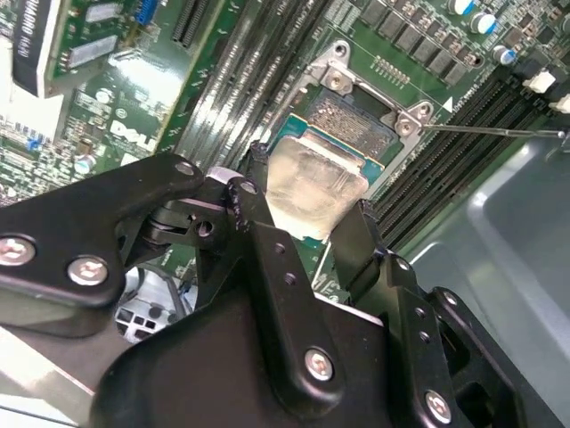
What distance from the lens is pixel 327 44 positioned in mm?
169

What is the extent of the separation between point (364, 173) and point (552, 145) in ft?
0.40

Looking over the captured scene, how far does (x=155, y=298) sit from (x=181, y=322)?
9.80 inches

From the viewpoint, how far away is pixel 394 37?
167 mm

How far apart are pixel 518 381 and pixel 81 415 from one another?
9.8cm

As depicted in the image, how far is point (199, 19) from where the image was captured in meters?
0.16

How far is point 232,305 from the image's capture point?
2.89 inches

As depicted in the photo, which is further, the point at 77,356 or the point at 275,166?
the point at 275,166

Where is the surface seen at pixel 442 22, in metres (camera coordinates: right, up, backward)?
(0.074, 0.088, -0.163)

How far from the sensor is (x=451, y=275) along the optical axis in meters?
0.21

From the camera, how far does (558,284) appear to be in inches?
6.07

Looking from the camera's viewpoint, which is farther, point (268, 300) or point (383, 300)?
point (383, 300)

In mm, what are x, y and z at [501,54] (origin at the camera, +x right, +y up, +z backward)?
(104, 75, -166)

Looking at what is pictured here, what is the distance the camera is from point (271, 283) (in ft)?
0.24

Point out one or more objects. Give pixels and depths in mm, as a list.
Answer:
- socket [351,120]: 189 mm
- thin metal rod [490,132]: 192 mm
- chip [312,183]: 143 mm

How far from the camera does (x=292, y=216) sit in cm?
15.3

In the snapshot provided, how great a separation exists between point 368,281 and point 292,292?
54 mm
